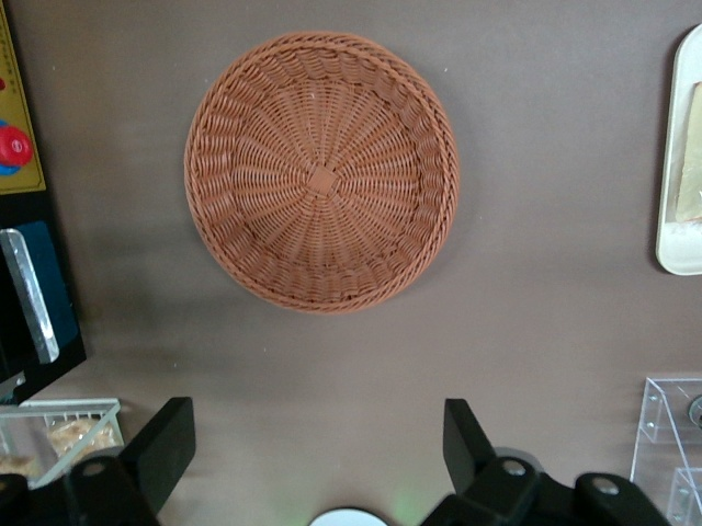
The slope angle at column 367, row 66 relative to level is 63 deg.
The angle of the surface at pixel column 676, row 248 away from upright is 87 deg.
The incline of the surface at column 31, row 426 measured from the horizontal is 2 deg.
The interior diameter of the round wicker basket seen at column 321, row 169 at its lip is 276mm.
